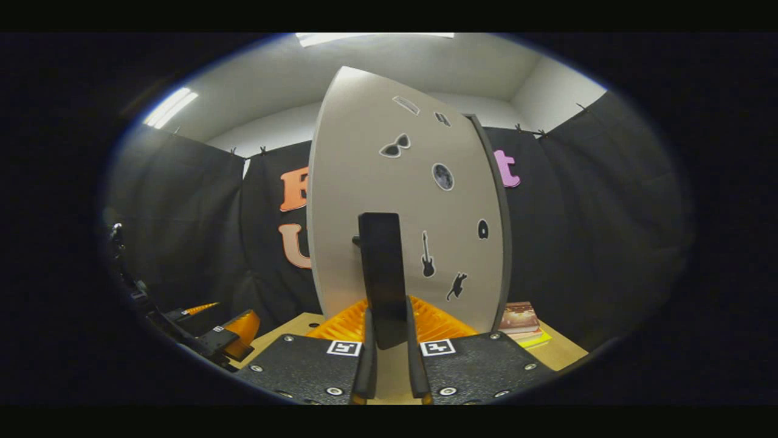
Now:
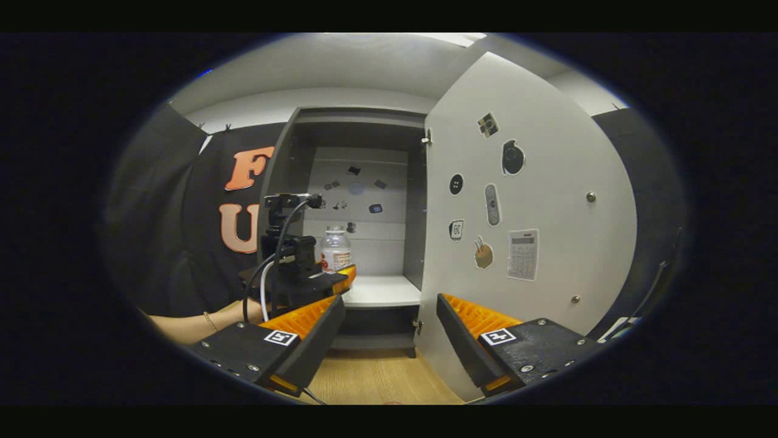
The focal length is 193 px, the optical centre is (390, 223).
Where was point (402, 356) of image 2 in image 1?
hidden
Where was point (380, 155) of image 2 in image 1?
hidden
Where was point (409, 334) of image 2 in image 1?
hidden
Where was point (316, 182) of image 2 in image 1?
hidden
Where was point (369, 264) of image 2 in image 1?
hidden
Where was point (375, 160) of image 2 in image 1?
hidden
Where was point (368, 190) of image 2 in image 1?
hidden
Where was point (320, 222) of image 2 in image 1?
hidden
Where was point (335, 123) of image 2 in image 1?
hidden
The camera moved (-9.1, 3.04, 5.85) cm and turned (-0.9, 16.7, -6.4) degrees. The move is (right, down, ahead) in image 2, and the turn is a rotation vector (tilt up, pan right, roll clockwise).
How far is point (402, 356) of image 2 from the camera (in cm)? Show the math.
Same point in image 1: hidden, so can't triangulate
Depth by eye ≈ 49.1 cm
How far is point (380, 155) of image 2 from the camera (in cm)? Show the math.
Same point in image 1: hidden, so can't triangulate
Depth by eye ≈ 78.0 cm
